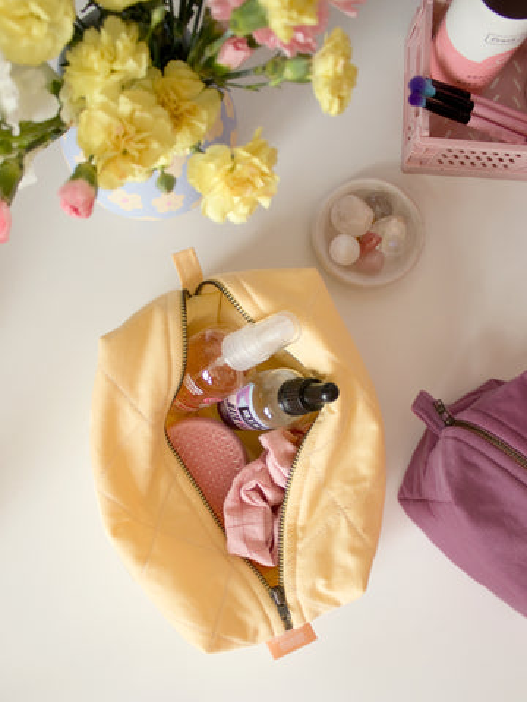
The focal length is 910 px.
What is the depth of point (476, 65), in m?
0.587
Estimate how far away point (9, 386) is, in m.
0.627
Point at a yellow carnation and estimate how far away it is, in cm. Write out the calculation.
Position in the image: (126, 138)
Endpoints: (95, 165), (161, 107)
Size in the image = sqrt((161 - 95)**2 + (165 - 107)**2) = 88 px
True size ~ 4.1 cm
Distance from the camera = focal length * true size / size in the image = 910 * 4.1 / 88 = 42.4 cm
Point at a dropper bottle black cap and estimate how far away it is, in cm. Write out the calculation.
Position in the image: (305, 395)
Endpoints: (278, 399), (337, 391)
Size in the image = sqrt((337 - 278)**2 + (399 - 391)**2) = 60 px
True size ~ 3.6 cm
Distance from the camera = focal length * true size / size in the image = 910 * 3.6 / 60 = 54.6 cm
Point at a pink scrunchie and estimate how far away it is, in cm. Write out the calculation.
Position in the image: (259, 499)
Endpoints: (245, 556), (278, 429)
Size in the image = sqrt((278 - 245)**2 + (556 - 429)**2) = 131 px
True size ~ 8.7 cm
Distance from the camera = focal length * true size / size in the image = 910 * 8.7 / 131 = 60.4 cm
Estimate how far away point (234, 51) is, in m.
0.433
